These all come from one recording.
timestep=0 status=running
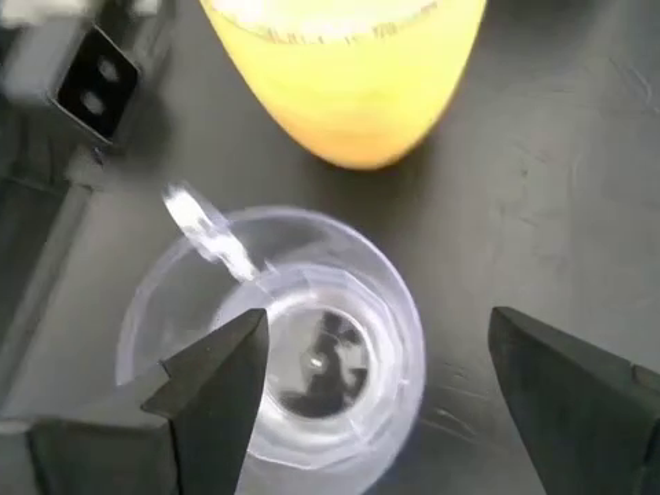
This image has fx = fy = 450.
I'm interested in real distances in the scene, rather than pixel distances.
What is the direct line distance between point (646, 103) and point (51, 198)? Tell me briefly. The distance from point (646, 103) to point (51, 198) is 20.2 inches.
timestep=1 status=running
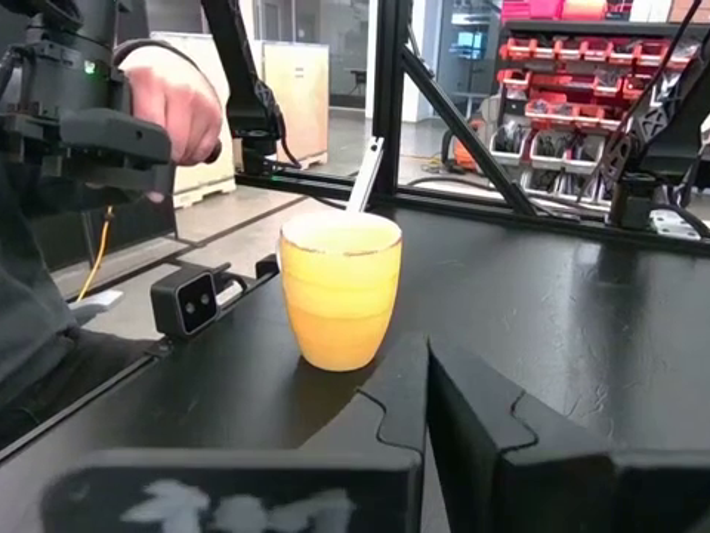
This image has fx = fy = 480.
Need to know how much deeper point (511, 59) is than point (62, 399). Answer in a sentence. The front-to-back separation from point (62, 399) back to point (511, 59) is 56.4 inches.
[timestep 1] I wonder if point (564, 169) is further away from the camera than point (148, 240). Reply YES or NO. NO.
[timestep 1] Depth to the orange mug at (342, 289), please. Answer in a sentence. The camera is separated from the orange mug at (342, 289) by 12.4 inches.
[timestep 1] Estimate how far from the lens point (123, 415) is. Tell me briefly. The distance between the lens and point (123, 415) is 12.4 inches.
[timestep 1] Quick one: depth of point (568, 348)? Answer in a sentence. From the look of it, point (568, 348) is 15.6 inches from the camera.
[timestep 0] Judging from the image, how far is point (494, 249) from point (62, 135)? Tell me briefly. Point (494, 249) and point (62, 135) are 8.0 inches apart.
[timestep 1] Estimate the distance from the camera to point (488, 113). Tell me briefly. The distance from the camera to point (488, 113) is 90.3 inches.
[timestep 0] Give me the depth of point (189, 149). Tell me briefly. Point (189, 149) sits 8.7 inches from the camera.
